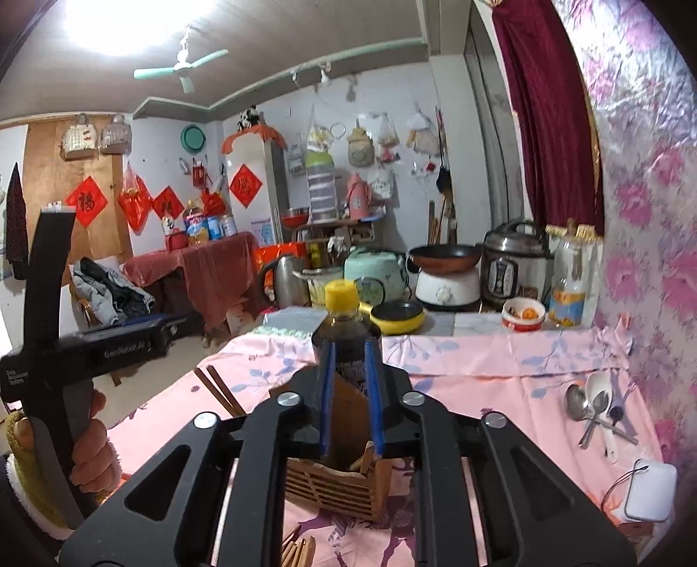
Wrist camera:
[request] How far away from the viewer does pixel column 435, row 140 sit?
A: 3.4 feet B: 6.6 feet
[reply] B
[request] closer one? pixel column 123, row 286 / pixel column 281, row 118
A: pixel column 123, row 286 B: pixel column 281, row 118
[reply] A
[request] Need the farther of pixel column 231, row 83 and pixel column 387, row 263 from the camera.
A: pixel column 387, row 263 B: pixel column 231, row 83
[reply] B
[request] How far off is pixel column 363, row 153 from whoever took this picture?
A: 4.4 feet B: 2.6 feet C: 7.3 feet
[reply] C
